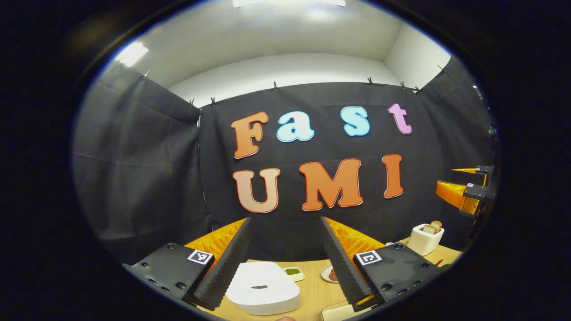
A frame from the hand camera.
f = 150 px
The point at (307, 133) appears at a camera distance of 85.0 cm.
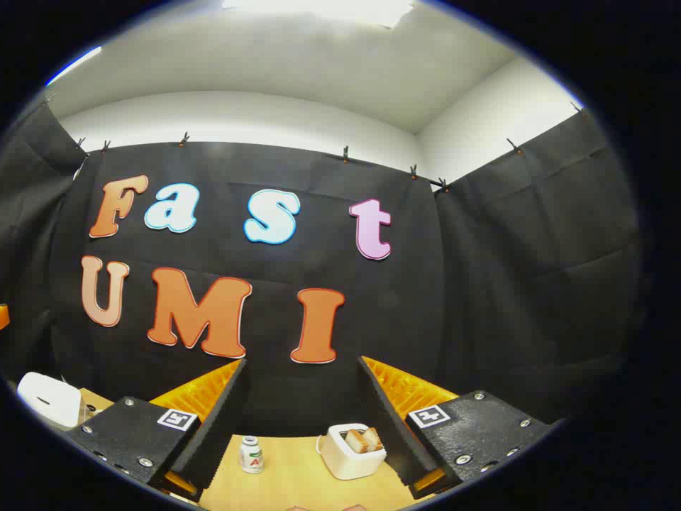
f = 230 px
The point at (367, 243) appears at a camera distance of 86.9 cm.
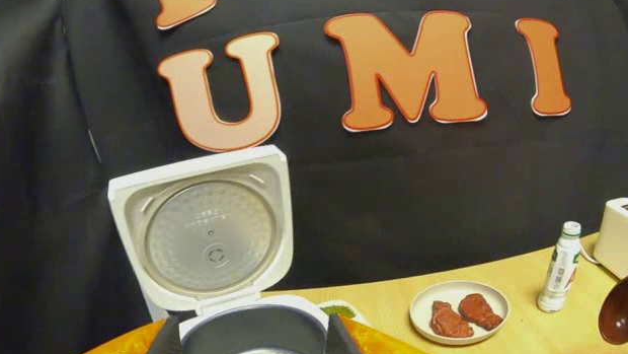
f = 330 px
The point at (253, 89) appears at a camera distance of 74.0 cm.
